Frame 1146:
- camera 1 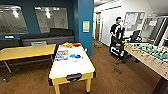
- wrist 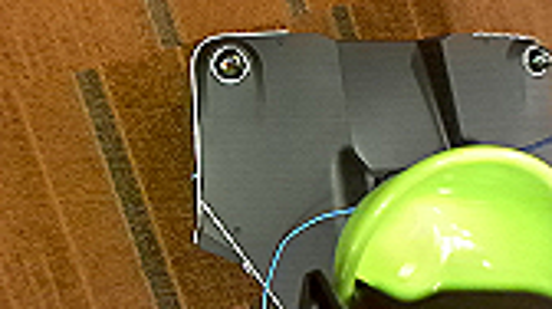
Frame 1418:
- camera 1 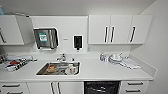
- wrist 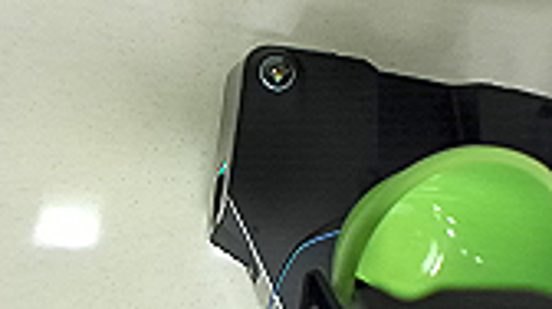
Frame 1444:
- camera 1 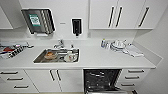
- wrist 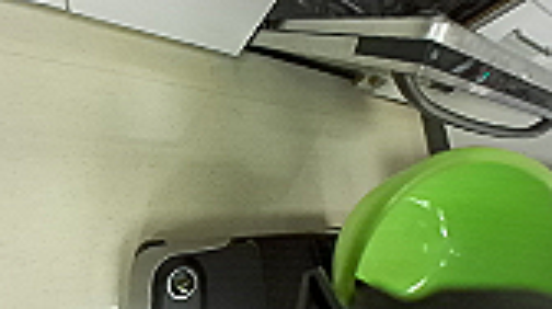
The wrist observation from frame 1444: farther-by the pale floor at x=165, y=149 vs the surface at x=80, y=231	15.1 cm.
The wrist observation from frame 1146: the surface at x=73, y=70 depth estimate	66.2 cm.
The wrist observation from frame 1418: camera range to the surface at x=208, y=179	71.5 cm.
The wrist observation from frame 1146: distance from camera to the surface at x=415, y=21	83.0 cm.
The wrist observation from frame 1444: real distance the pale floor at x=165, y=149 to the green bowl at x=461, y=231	85.3 cm.
